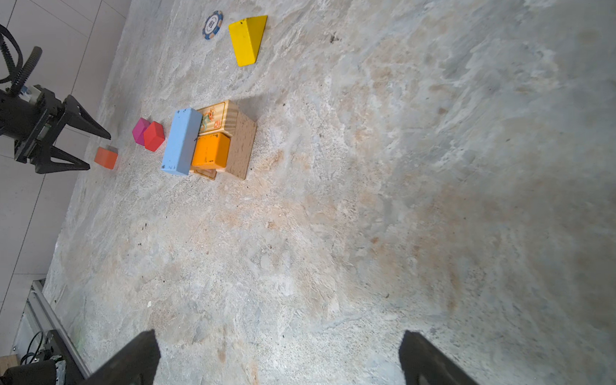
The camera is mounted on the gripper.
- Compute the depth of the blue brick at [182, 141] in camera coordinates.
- Estimated at 23 centimeters.
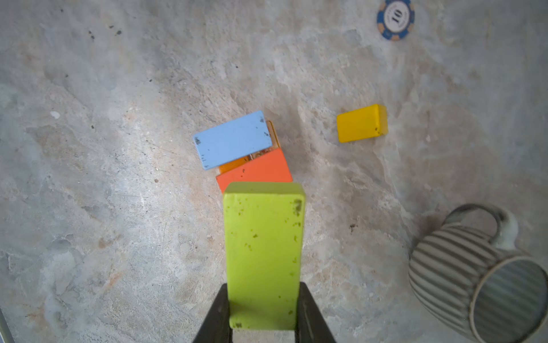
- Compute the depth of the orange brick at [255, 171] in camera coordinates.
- Estimated at 16 centimeters.
